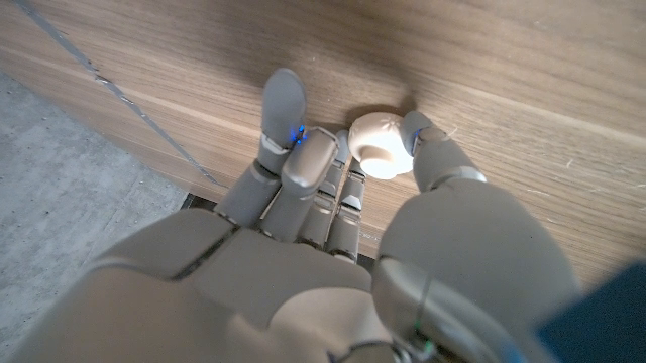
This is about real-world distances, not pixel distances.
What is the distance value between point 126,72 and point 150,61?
50mm

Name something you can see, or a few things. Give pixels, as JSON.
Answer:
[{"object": "small cream-white ring-shaped disk", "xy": [381, 144]}]

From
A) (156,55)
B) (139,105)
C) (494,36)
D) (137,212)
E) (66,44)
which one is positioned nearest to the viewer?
(494,36)

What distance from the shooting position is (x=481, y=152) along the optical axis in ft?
0.48

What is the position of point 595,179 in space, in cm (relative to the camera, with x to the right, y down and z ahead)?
(16.1, -0.5, 13.5)

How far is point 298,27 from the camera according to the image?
0.11 metres

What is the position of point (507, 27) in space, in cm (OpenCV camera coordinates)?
(6.8, -5.7, 8.5)

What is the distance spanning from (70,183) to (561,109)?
66.8cm

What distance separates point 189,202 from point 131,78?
606 mm

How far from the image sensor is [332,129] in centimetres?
17.8

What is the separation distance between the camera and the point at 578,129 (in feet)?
0.36

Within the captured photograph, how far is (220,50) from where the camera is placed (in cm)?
14.3

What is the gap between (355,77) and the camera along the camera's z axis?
12.7 cm

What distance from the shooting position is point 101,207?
1.607 ft

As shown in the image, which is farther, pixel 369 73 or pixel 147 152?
pixel 147 152

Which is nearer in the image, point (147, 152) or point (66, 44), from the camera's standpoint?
point (66, 44)

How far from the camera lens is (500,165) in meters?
0.15

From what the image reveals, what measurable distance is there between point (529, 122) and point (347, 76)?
0.10m
